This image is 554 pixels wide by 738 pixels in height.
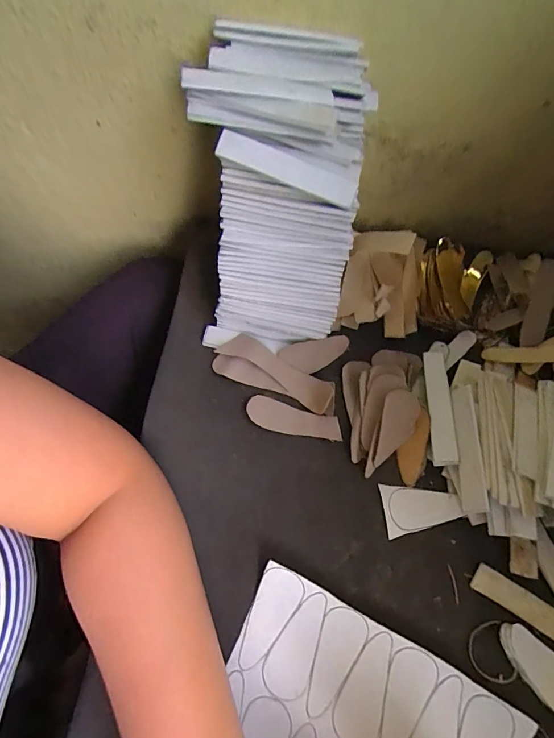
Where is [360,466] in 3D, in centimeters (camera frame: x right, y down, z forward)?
(7.3, 8.5, 33.9)

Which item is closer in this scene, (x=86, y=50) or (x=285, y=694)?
(x=285, y=694)

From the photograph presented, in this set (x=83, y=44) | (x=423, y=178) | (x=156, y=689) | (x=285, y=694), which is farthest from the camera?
(x=423, y=178)

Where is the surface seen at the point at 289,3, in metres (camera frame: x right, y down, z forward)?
(0.010, -0.286, 0.304)

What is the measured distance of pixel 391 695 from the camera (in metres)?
0.27

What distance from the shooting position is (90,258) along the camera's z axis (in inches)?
22.62

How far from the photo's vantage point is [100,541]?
241mm

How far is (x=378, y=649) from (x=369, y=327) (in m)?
0.27

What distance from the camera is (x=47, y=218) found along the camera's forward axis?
20.08 inches

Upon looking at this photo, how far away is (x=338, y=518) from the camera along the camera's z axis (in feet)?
1.07

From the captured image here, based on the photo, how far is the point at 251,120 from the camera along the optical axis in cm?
27.7

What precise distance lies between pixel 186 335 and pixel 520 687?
0.38 meters

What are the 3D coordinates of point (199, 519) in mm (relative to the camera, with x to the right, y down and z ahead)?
(-64, 124, 318)

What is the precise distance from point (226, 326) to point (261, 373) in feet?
0.20

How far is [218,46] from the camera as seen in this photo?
11.12 inches

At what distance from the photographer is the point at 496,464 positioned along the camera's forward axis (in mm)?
308

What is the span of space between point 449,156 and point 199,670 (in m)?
0.47

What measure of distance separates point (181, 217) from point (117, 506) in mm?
354

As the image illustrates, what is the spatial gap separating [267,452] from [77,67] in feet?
1.23

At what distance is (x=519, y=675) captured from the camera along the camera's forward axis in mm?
279

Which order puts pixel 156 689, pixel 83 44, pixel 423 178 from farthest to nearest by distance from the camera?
pixel 423 178
pixel 83 44
pixel 156 689

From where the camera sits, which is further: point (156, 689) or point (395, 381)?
point (395, 381)

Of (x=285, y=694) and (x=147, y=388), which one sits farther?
(x=147, y=388)
